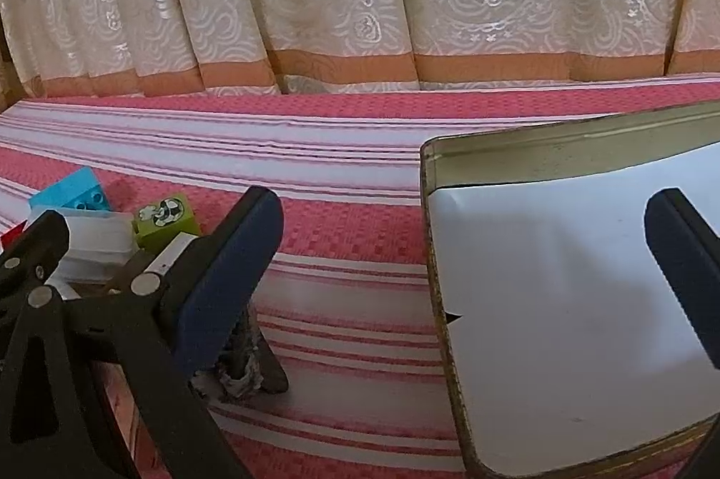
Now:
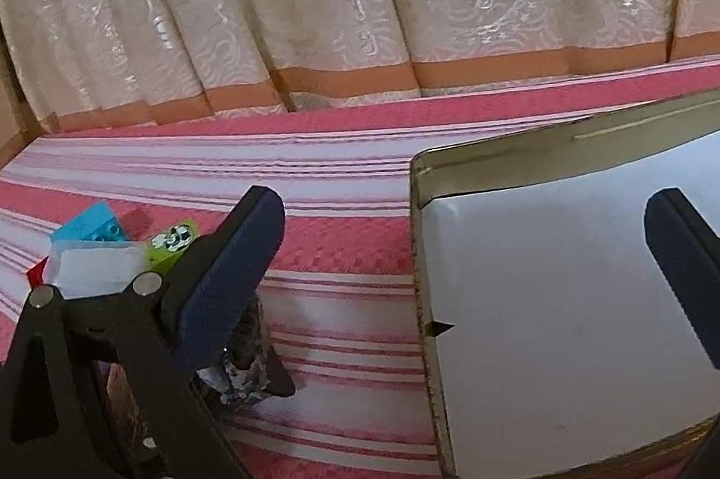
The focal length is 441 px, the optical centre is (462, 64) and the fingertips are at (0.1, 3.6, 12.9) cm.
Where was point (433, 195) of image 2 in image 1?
[441, 184]
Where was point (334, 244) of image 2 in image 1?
[331, 228]
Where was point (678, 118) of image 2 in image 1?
[682, 126]
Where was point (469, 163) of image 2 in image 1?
[479, 153]
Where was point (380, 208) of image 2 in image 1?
[380, 196]
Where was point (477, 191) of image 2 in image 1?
[485, 184]
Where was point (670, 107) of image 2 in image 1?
[674, 114]
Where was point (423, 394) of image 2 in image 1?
[432, 385]
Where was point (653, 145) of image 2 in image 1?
[656, 150]
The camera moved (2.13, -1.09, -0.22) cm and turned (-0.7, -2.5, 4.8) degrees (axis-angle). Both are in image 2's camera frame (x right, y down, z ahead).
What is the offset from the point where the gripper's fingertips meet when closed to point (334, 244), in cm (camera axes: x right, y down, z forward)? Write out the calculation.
In image 1: (331, 228)
Lens distortion: too large to triangulate
Depth: about 26.0 cm
Right of the camera: about -8.3 cm
Down from the camera: about 11.7 cm
Offset = (right, down, depth) - fingertips = (-8.3, 11.7, 26.0) - (0.1, 3.6, 12.9) = (-8.4, 8.1, 13.1) cm
Between the fingers? no
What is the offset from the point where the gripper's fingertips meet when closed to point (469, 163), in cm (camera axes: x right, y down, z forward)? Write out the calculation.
In image 1: (479, 153)
Lens distortion: small
With the camera's turn undone = (479, 153) rotated by (0.7, 2.5, -4.8) degrees = (505, 145)
Shift in x = 505 - 469 = 36 px
Pixels from centre = 505 - 462 = 43 px
Depth = (focal length * move right - pixels from centre * move ahead) / shift = (441 * 2.13 - 43 * (-0.22)) / 36 = (939.33 - (-9.46)) / 36 = 948.79 / 36 = 26.4 cm
Right of the camera = (x - centre x) * depth / focal length = (469 - 462) * 26.4 / 441 = 0.4 cm
Down from the camera = (y - centre y) * depth / focal length = (163 - 64) * 26.4 / 441 = 5.9 cm
Offset = (right, down, depth) - fingertips = (0.4, 5.9, 26.4) - (0.1, 3.6, 12.9) = (0.3, 2.3, 13.5) cm
Between the fingers? no
